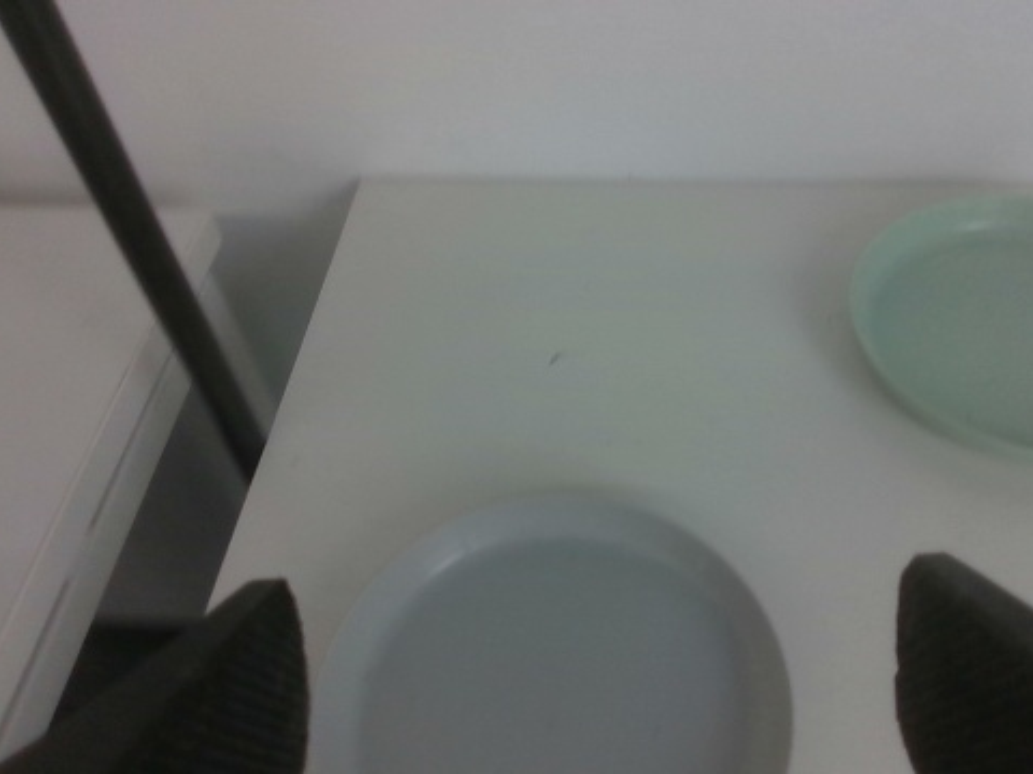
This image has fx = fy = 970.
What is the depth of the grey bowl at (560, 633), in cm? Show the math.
Physical size ≈ 18.4 cm
Opposite edges: (338, 635), (771, 635)
Size in pixels = 771 − 338 = 433 px
Distance from the camera = focal length × physical size / size in pixels = 970 × 18.4 / 433 = 41.2 cm
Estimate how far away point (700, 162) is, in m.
0.627
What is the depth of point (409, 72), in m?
0.589
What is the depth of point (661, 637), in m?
0.419
